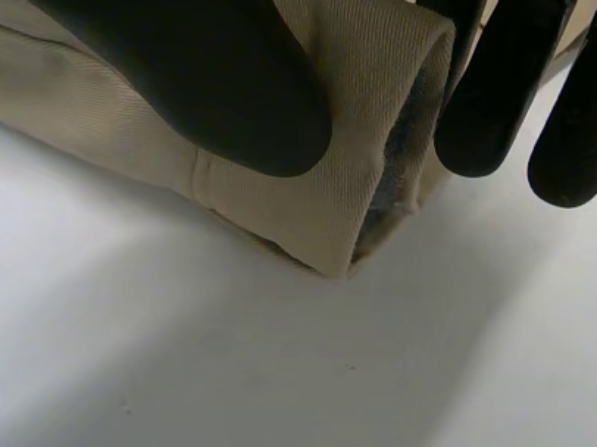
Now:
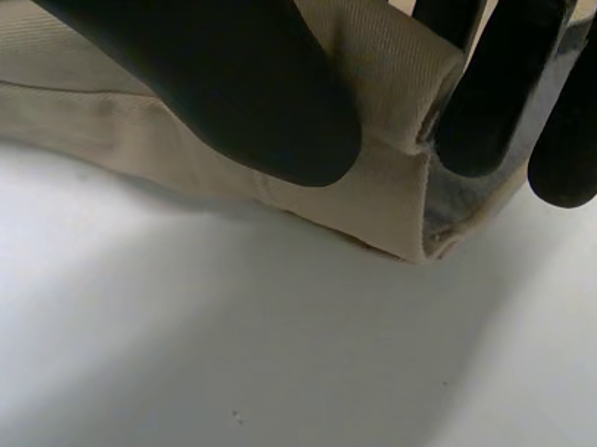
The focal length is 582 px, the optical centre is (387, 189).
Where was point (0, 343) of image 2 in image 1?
out of view
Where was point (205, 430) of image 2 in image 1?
[88, 422]
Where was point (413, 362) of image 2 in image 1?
[320, 347]
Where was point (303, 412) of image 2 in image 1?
[197, 401]
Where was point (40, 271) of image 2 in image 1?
out of view
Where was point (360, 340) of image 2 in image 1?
[264, 326]
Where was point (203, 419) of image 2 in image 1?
[87, 411]
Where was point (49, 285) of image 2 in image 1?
out of view
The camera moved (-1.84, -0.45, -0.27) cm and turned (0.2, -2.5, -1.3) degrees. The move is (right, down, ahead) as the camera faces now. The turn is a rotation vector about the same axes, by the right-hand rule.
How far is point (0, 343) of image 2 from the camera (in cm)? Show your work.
Match in image 1: out of view, so can't triangulate
Depth: about 12.1 cm
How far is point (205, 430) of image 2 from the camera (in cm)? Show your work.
Match in image 1: (88, 422)
Lens distortion: small
Corrected for the turn = (88, 422) rotated by (-0.2, 2.5, 1.3) degrees = (114, 413)
Shift in x = 114 - 205 = -91 px
Pixels from centre = 114 - 387 = -273 px
Depth = (focal length * move right - pixels from centre * move ahead) / shift = (582 * (-1.84) - (-273) * (-0.27)) / (-91) = (-1070.88 - 73.71) / (-91) = -1144.59 / (-91) = 12.6 cm
